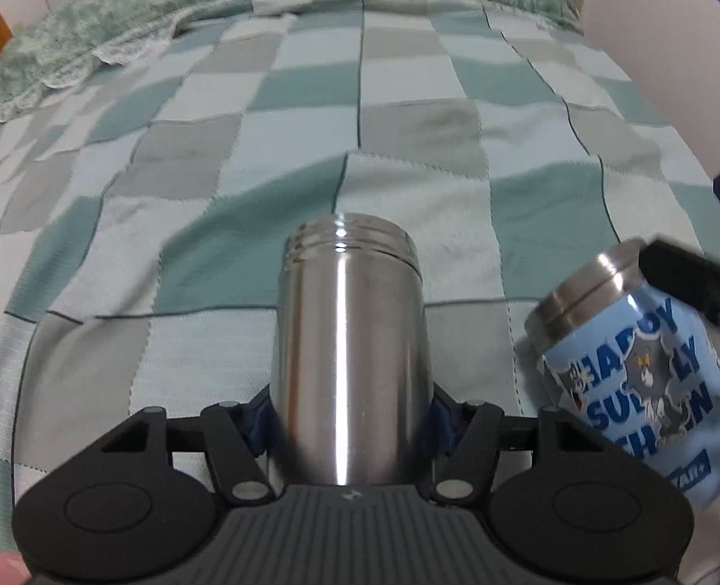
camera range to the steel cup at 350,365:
4.1 inches
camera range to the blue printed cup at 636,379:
3.5 inches
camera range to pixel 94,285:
7.0 inches
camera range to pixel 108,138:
10.3 inches
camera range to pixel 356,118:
9.9 inches
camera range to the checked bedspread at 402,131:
9.4 inches
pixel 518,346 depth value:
6.3 inches
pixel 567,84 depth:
11.0 inches
